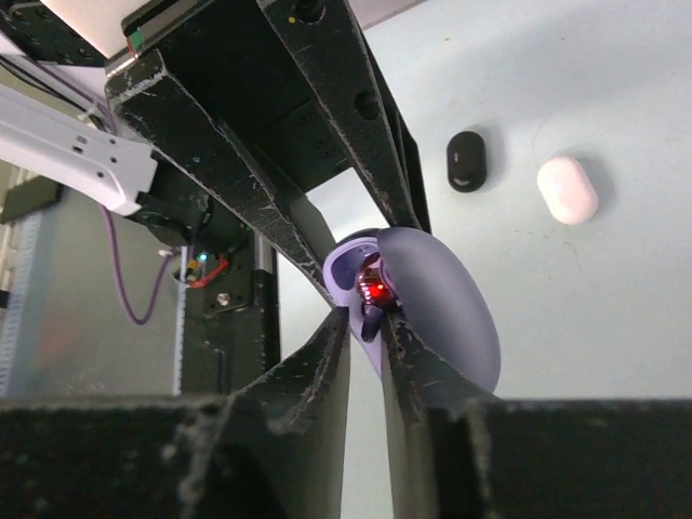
Prompt: Does the surface at (656,71) fall at a range of less than 76cm from the camera? Answer yes or no.
Response: yes

Prompt: What's the 3D distance the surface at (357,183) to the surface at (399,48)?
Response: ~19.0cm

Prompt: Which object lies further away from the lens, the surface at (399,48) or the surface at (51,269)?
Response: the surface at (51,269)

Prompt: What's the depth of the surface at (357,464) in this frame?
Response: ~42.6cm

Prompt: Quick sanity check: the surface at (357,183) more than 100cm out from the camera? Answer yes or no.
Response: no

Prompt: Which lies at a shorter distance from the camera: the surface at (491,223) or the surface at (363,191)?
Response: the surface at (491,223)

Prompt: How long would a straight line from the surface at (491,223) to the surface at (357,464) be?
Response: ~25.9cm

Prompt: Using depth, how far is the surface at (51,269) from the surface at (363,191)?
Response: ~55.1cm

